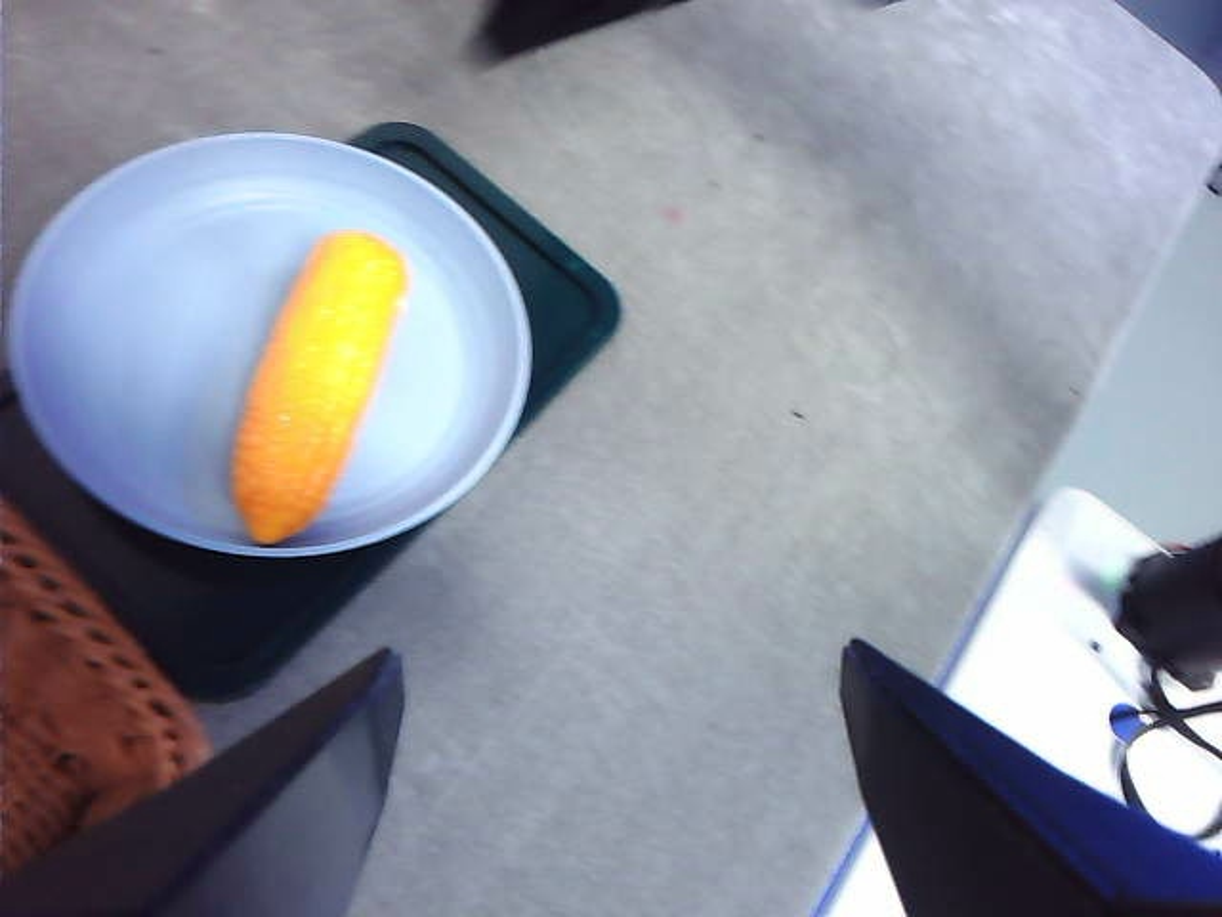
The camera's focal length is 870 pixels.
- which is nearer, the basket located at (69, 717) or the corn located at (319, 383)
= basket
